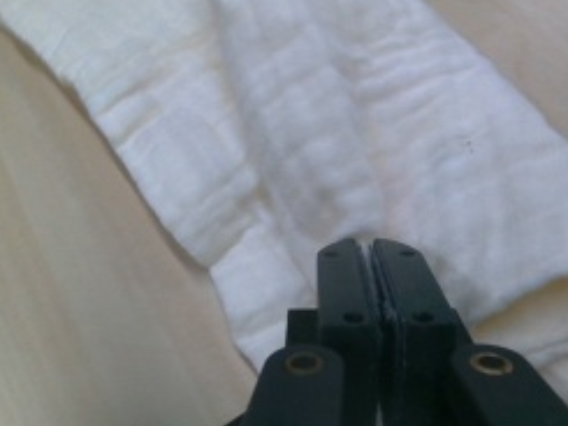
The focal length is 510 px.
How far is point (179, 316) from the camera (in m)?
0.12
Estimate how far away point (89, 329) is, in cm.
12.7
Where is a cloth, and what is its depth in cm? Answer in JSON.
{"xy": [309, 121], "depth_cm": 11.8}
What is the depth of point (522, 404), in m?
0.06
